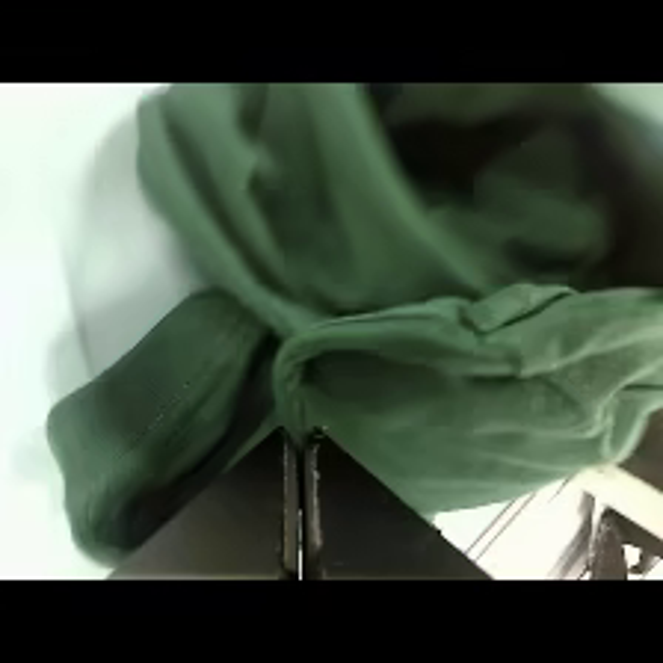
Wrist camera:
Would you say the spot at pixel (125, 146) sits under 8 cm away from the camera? No.
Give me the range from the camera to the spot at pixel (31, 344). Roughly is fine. About 19 cm.
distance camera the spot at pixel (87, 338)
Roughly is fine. Approximately 20 cm.
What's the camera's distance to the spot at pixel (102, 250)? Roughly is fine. Depth: 20 cm.
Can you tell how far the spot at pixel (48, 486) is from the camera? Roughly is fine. Its depth is about 20 cm.
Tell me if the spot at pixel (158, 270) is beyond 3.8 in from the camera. Yes.
